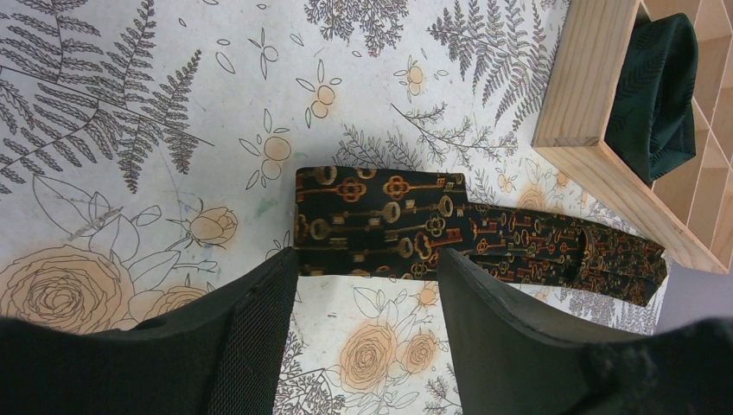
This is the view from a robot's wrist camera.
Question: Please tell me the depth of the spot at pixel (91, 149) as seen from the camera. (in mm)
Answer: Its depth is about 132mm.

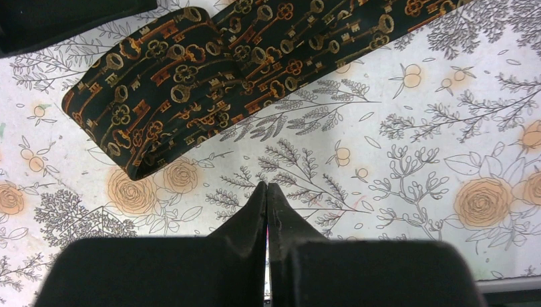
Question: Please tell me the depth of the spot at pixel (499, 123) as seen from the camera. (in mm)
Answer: Its depth is about 193mm.

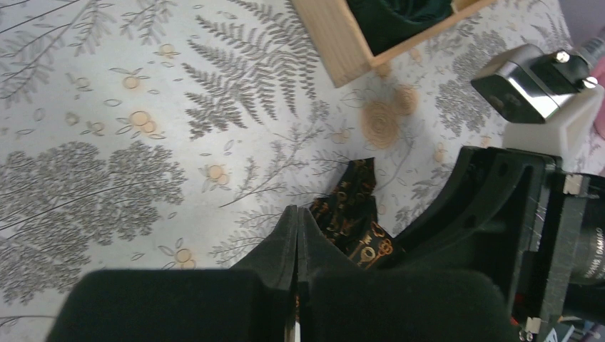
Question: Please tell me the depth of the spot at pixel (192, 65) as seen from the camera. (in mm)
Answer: Its depth is about 216mm.

